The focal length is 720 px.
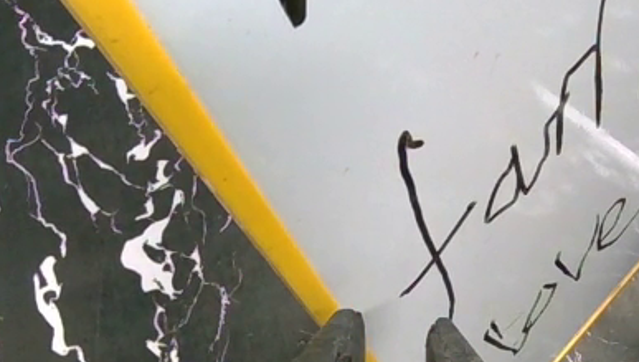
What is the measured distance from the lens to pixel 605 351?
356mm

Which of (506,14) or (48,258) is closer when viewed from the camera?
(506,14)

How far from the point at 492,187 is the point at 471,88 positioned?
0.130 ft

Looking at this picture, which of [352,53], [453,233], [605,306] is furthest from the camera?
[605,306]

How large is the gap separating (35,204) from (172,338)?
0.104 meters

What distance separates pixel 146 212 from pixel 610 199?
0.243m

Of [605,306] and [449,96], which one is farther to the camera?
[605,306]

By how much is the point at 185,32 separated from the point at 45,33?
0.365 m

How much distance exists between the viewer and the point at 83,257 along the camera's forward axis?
0.387 metres

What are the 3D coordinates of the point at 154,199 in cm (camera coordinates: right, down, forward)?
(-8.7, 1.1, 39.6)

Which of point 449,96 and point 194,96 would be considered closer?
point 194,96

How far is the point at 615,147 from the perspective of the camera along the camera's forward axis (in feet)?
0.750

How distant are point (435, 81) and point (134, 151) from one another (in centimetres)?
29.1

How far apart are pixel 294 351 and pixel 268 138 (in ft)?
0.864

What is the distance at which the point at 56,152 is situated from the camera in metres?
0.407

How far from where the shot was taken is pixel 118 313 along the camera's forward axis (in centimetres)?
37.6

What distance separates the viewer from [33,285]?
38.3 centimetres

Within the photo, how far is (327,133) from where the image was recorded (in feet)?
0.419

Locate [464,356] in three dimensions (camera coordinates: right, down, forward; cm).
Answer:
(2.3, 2.8, 11.1)

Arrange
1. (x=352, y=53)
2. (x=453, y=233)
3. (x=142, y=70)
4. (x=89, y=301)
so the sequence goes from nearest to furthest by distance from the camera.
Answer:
(x=142, y=70) < (x=352, y=53) < (x=453, y=233) < (x=89, y=301)

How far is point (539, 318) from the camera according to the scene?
0.273 meters

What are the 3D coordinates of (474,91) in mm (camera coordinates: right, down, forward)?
(33, -19, 152)

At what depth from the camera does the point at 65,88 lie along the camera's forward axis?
420 millimetres
